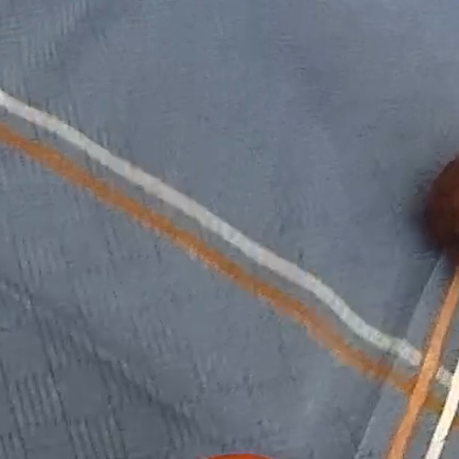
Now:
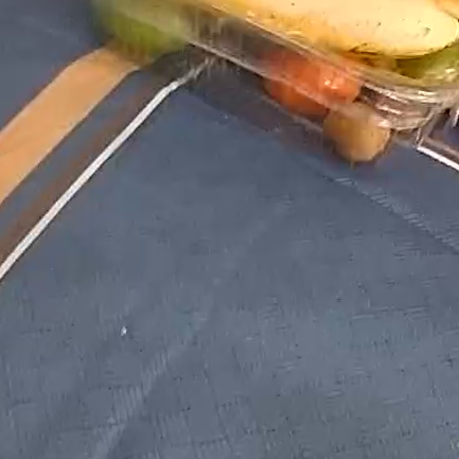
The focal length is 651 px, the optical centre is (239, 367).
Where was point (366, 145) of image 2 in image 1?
out of view
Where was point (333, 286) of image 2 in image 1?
out of view
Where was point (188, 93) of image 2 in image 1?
out of view
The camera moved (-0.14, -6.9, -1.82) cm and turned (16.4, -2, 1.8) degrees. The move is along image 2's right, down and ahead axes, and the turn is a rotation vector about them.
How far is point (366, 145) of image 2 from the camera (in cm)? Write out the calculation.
Match in image 1: out of view, so can't triangulate
Depth ≈ 25.1 cm
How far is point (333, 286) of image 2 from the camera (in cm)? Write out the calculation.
Match in image 1: out of view, so can't triangulate
Depth ≈ 23.0 cm
